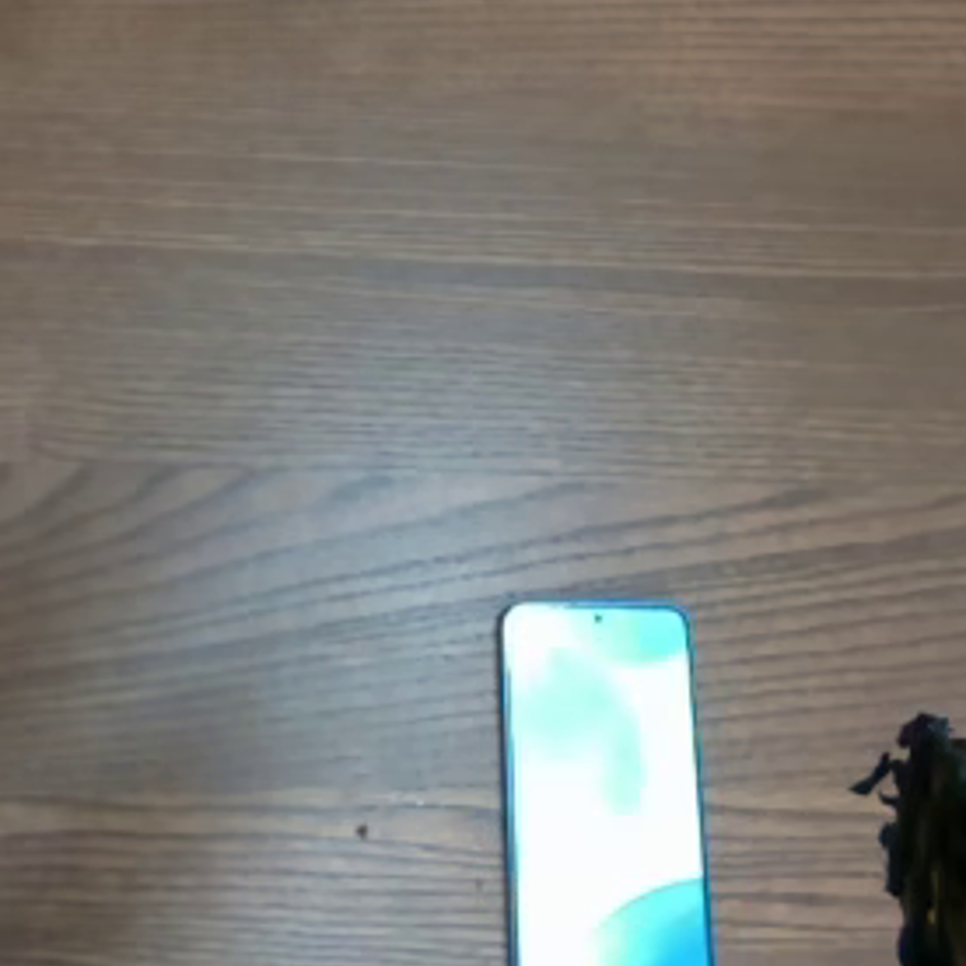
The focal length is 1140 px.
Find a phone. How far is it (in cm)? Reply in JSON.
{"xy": [596, 659], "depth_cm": 43.8}
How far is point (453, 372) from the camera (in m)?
0.47
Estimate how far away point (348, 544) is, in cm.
44.4
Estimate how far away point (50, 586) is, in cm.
42.4
